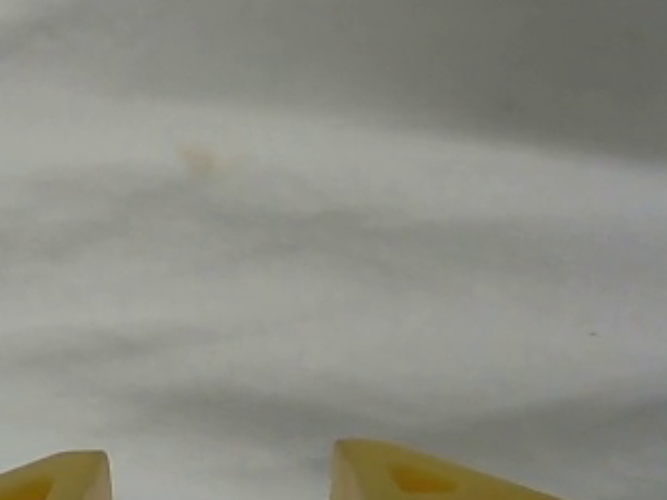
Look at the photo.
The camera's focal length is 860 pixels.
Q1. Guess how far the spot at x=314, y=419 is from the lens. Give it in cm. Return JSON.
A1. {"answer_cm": 16.4}

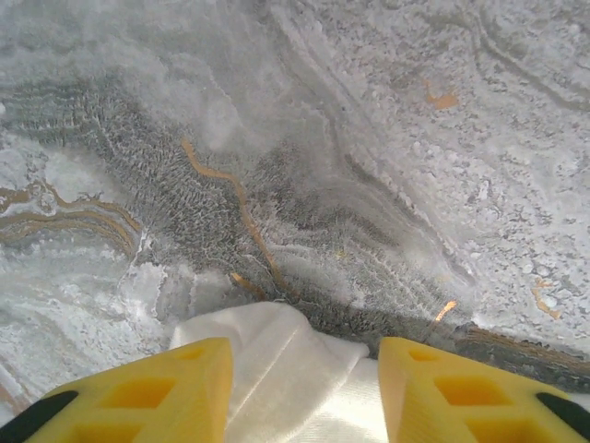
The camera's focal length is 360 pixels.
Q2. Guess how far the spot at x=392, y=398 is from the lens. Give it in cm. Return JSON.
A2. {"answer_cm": 8.1}

